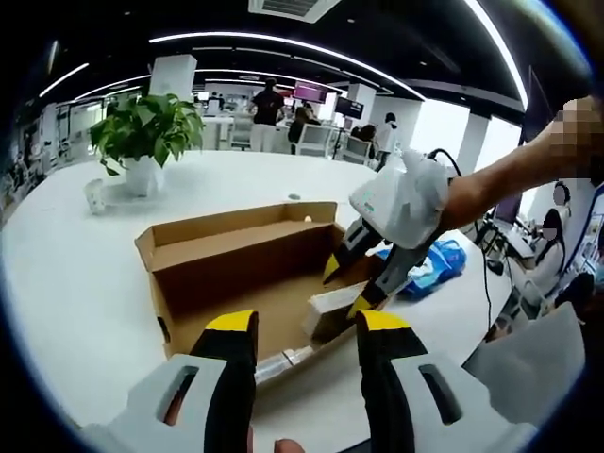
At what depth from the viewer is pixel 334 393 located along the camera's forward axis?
0.569 ft

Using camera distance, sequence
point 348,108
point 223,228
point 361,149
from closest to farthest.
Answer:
point 223,228, point 361,149, point 348,108

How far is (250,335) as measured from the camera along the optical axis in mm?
85

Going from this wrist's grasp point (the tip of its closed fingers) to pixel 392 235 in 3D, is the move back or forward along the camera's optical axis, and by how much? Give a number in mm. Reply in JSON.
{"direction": "forward", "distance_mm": 21}

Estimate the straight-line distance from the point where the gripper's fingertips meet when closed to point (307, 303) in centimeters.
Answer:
17.6

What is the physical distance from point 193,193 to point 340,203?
0.46 meters

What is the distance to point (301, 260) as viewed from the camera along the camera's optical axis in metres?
0.33

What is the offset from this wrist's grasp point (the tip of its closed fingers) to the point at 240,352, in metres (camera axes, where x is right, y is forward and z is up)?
(-0.027, -0.054, -0.005)

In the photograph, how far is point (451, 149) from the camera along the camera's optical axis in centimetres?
379.3

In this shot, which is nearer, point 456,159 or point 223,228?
point 223,228

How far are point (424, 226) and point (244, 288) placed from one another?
0.25 m

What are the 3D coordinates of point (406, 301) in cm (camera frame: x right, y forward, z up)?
(18.3, 32.4, -14.5)

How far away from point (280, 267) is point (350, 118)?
13.474 feet

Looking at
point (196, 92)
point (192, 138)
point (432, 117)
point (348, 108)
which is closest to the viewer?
point (192, 138)

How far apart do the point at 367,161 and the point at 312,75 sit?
461.4 cm

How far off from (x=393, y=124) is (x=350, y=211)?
11.161 feet

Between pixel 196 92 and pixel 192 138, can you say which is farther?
pixel 196 92

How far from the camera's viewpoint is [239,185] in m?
0.61

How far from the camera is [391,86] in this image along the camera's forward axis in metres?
4.54

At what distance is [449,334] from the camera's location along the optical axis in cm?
25.7

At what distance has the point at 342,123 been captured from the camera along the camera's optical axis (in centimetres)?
374.1

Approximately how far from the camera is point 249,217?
39.9 cm

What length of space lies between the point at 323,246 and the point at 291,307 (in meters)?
0.12

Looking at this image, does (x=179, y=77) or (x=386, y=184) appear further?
(x=179, y=77)

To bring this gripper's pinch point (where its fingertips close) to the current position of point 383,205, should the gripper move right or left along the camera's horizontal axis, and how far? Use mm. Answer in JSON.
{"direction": "right", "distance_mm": 59}

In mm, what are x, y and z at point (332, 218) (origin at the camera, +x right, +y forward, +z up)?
(41, 345, 11)

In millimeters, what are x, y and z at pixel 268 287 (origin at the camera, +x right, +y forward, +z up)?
(-64, 297, -98)
